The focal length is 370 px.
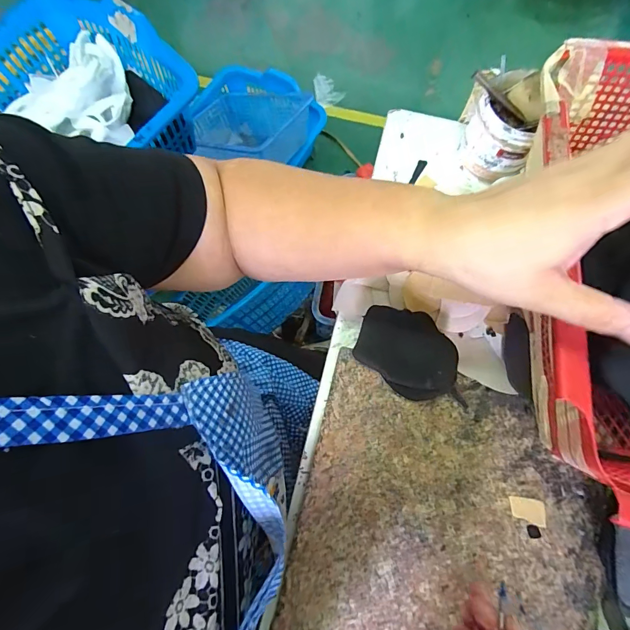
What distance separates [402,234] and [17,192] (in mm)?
193

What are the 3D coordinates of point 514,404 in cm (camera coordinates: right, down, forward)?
(21.5, 9.6, 40.3)

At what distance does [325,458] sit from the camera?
38.6 cm

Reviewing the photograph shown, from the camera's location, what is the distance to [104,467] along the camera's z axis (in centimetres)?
18.4

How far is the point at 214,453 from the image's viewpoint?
23.6 cm

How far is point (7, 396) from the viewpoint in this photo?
6.31 inches

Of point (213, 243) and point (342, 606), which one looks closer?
point (213, 243)

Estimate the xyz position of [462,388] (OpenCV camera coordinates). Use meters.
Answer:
(0.161, 0.080, 0.407)

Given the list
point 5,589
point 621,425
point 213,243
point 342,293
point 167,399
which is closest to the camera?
point 5,589

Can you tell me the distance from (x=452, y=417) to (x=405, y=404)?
51 millimetres

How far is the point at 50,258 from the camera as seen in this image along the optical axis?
0.585ft

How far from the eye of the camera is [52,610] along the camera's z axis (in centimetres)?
15.7

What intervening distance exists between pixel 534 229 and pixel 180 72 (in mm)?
816

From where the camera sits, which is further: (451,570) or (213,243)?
(451,570)

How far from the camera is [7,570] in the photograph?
15.0 cm

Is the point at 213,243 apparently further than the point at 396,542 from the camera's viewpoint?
No

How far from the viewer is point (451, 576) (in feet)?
1.186

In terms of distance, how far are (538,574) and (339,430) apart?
0.761 feet

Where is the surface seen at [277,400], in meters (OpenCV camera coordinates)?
(-0.050, 0.114, 0.497)

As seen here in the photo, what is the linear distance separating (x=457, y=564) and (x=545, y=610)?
8.7 centimetres

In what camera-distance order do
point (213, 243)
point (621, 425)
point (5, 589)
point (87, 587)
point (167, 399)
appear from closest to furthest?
point (5, 589), point (87, 587), point (167, 399), point (213, 243), point (621, 425)

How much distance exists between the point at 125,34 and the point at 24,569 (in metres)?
0.900

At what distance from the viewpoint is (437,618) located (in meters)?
0.351
